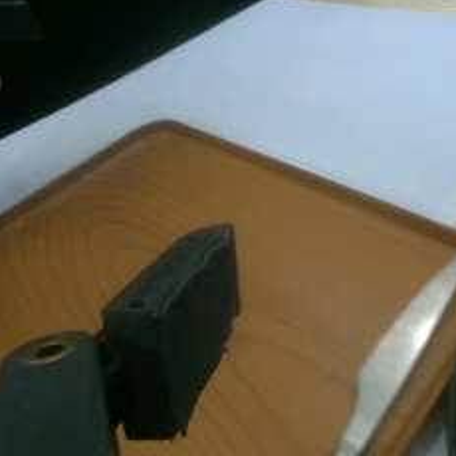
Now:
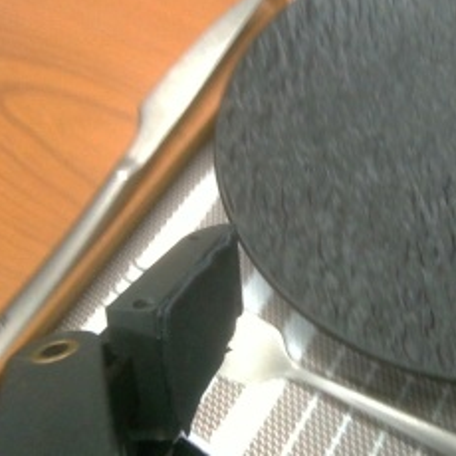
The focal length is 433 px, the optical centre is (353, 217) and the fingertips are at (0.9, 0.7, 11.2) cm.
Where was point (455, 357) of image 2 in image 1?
out of view
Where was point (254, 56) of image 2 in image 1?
out of view
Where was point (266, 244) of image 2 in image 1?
out of view
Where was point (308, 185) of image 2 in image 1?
out of view
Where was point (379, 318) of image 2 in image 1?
out of view
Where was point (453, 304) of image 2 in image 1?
out of view
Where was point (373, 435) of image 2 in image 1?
out of view
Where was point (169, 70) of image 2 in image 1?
[383, 336]
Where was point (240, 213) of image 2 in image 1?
out of view
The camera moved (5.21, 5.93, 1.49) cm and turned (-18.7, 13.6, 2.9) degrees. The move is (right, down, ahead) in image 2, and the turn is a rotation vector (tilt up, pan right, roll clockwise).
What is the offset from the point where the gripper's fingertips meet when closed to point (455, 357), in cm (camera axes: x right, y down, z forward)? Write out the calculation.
In image 1: out of view, so can't triangulate
Depth: about 13.3 cm
Right of the camera = (x - centre x) * depth / focal length = (455 - 353) * 13.3 / 433 = 3.1 cm
Down from the camera = (y - centre y) * depth / focal length = (357 - 217) * 13.3 / 433 = 4.3 cm
Offset = (right, down, depth) - fingertips = (3.1, 4.3, 13.3) - (0.9, 0.7, 11.2) = (2.2, 3.6, 2.1) cm
Between the fingers? no
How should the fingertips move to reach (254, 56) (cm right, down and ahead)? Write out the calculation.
In image 1: out of view, so can't triangulate
Depth: about 19.0 cm
Right of the camera = (x - centre x) * depth / focal length = (254 - 353) * 19.0 / 433 = -4.3 cm
Down from the camera = (y - centre y) * depth / focal length = (56 - 217) * 19.0 / 433 = -7.1 cm
Offset = (right, down, depth) - fingertips = (-4.3, -7.1, 19.0) - (0.9, 0.7, 11.2) = (-5.2, -7.8, 7.8) cm
Between the fingers? no
